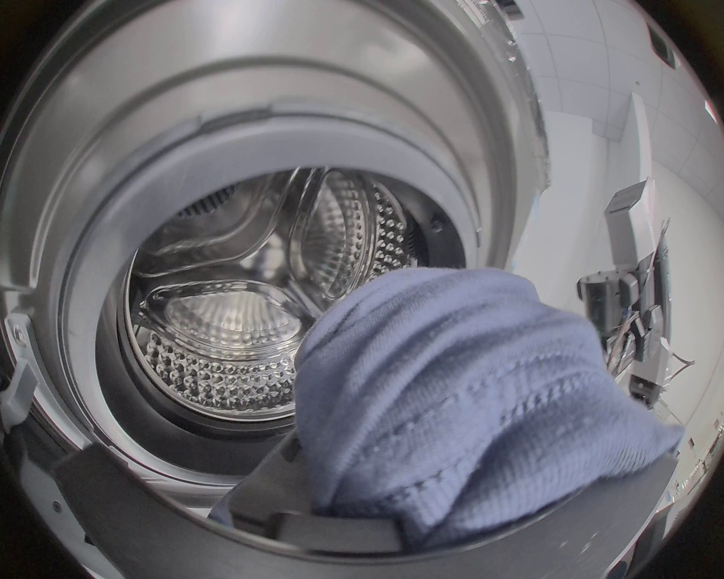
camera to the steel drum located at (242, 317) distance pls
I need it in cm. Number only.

35.2

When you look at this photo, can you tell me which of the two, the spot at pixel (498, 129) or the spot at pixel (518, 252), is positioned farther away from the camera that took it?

spot at pixel (518, 252)

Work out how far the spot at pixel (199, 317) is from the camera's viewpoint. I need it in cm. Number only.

29.8

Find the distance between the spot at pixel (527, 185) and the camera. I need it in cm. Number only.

15.4

